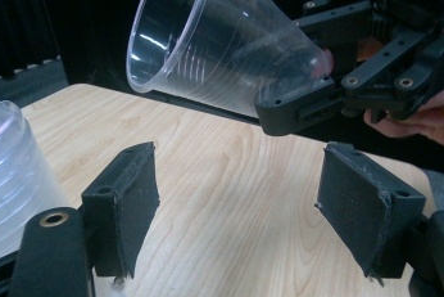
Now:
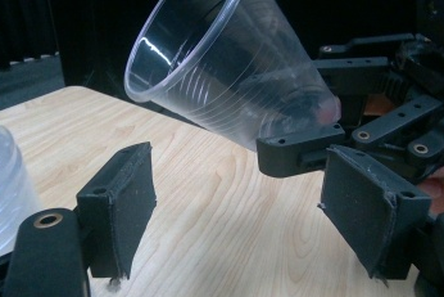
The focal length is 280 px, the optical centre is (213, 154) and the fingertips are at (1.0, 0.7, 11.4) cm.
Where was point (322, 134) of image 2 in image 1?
[314, 88]
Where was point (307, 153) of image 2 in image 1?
[303, 108]
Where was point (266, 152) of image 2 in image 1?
[265, 113]
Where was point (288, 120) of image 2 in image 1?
[283, 81]
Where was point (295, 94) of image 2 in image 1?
[286, 56]
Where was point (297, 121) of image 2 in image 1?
[291, 80]
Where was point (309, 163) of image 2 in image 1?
[307, 117]
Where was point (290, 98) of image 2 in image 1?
[282, 60]
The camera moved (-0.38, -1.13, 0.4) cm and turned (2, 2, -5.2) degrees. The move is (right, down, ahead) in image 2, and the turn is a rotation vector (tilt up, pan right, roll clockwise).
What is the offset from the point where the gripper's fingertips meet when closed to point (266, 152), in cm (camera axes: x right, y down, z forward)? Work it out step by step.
Same point in image 1: (265, 113)
Lens distortion: small
With the camera's turn undone = (265, 113) rotated by (-2, -2, 5.2) degrees = (258, 128)
Shift in y = 128 - 152 = -24 px
Pixels from centre = 128 - 154 = -26 px
Depth = (focal length * move down - pixels from centre * move ahead) / shift = (280 * (-1.13) - (-26) * 0.4) / (-24) = (-316.4 - (-10.4)) / (-24) = -306 / (-24) = 12.8 cm
Right of the camera = (x - centre x) * depth / focal length = (266 - 213) * 12.8 / 280 = 2.4 cm
Down from the camera = (y - centre y) * depth / focal length = (152 - 154) * 12.8 / 280 = -0.1 cm
Offset = (right, down, depth) - fingertips = (2.4, -0.1, 12.8) - (1.0, 0.7, 11.4) = (1.4, -0.8, 1.4) cm
Would closing now pinch that exact spot? no
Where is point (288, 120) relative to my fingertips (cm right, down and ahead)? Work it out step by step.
Same point in image 1: (283, 81)
Lens distortion: small
With the camera's turn undone = (283, 81) rotated by (-2, -2, 5.2) degrees = (278, 98)
Shift in y = 98 - 120 = -22 px
Pixels from centre = 98 - 154 = -56 px
Depth = (focal length * move down - pixels from centre * move ahead) / shift = (280 * (-1.13) - (-56) * 0.4) / (-22) = (-316.4 - (-22.4)) / (-22) = -294 / (-22) = 13.4 cm
Right of the camera = (x - centre x) * depth / focal length = (288 - 213) * 13.4 / 280 = 3.6 cm
Down from the camera = (y - centre y) * depth / focal length = (120 - 154) * 13.4 / 280 = -1.6 cm
Offset = (right, down, depth) - fingertips = (3.6, -1.6, 13.4) - (1.0, 0.7, 11.4) = (2.6, -2.3, 2.0) cm
Would closing now pinch that exact spot? no
